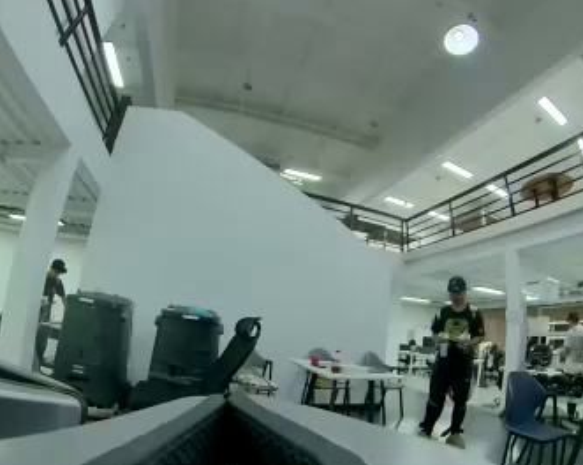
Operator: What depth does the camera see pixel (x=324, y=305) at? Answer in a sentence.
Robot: The depth of pixel (x=324, y=305) is 3.30 m.
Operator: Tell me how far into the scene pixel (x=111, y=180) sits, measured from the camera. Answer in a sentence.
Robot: From the viewpoint of this photo, pixel (x=111, y=180) is 2.70 m away.
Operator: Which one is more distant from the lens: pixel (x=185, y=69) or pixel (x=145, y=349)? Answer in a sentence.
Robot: Ranking pixel (x=185, y=69) and pixel (x=145, y=349) by depth, the farther comes out as pixel (x=185, y=69).
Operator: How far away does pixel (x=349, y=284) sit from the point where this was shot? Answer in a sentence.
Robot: The camera sees pixel (x=349, y=284) at a depth of 3.53 m.
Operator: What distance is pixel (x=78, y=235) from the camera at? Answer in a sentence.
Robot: Pixel (x=78, y=235) is at a depth of 3.88 m.
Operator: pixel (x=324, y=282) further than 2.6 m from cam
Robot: yes
